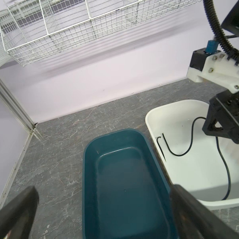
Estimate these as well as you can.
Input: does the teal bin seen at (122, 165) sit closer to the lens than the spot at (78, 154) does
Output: yes
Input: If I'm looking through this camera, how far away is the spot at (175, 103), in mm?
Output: 410 mm
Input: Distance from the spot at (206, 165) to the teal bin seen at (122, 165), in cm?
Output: 19.1 cm
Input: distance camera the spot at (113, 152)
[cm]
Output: 40.1 cm
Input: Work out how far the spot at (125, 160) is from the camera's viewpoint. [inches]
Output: 14.9 in
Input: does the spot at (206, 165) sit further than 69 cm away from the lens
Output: no
